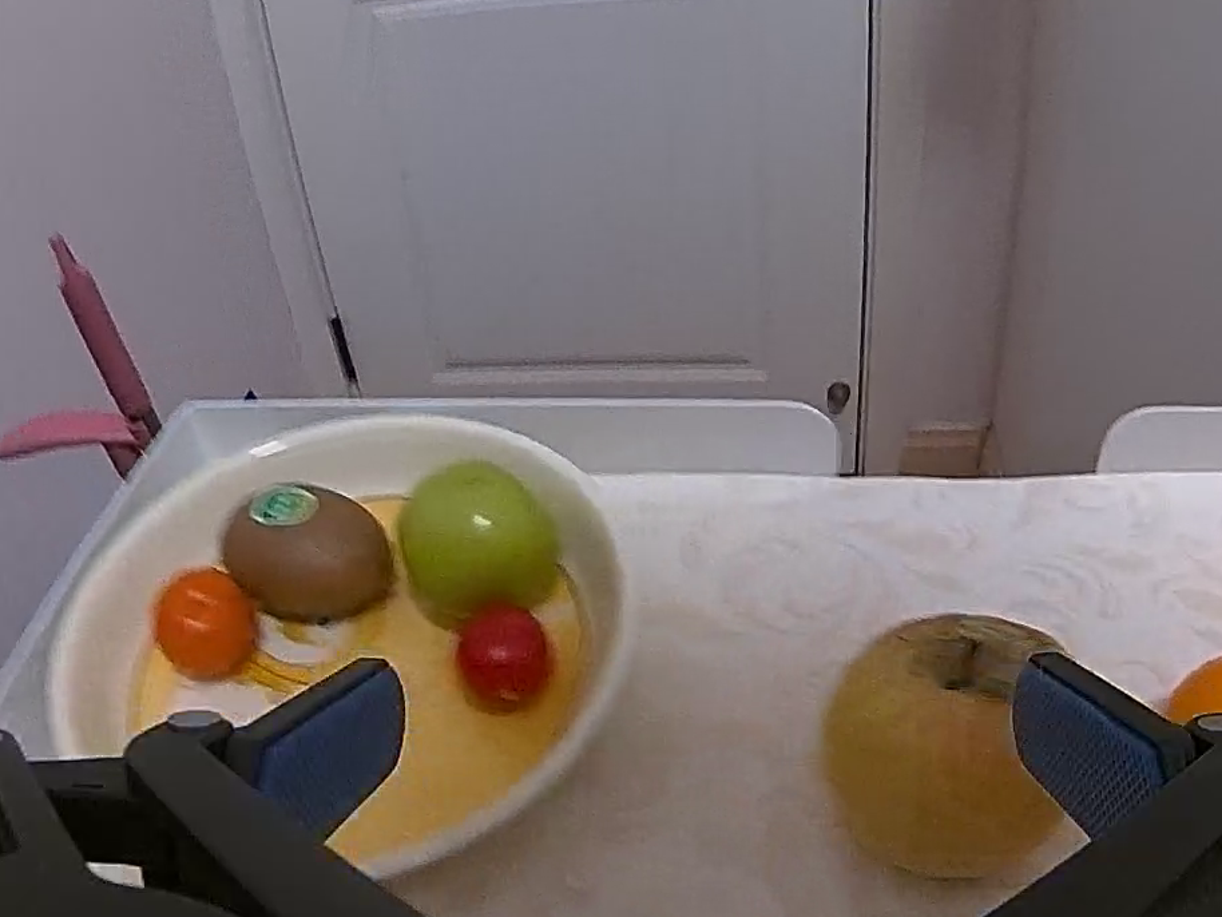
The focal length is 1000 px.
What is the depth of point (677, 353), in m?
1.398
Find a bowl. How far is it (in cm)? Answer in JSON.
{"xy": [376, 452], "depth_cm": 37.0}
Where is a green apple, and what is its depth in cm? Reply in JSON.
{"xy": [472, 531], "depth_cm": 30.2}
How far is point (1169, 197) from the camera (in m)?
0.702
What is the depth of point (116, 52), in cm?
90.0
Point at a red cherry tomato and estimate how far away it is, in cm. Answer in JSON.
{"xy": [503, 651], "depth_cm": 28.6}
